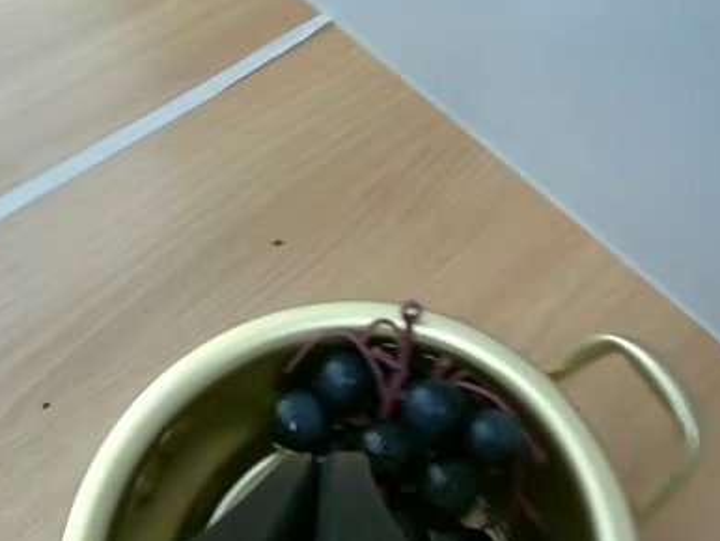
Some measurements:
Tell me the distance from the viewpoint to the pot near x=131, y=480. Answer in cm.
21.7
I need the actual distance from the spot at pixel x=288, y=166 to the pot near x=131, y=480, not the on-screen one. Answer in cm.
19.1
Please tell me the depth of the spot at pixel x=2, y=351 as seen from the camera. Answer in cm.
31.7
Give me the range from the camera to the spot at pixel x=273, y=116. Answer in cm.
38.5
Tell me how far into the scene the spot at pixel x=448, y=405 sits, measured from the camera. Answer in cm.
21.7
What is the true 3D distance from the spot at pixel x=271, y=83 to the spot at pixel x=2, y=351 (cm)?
19.0
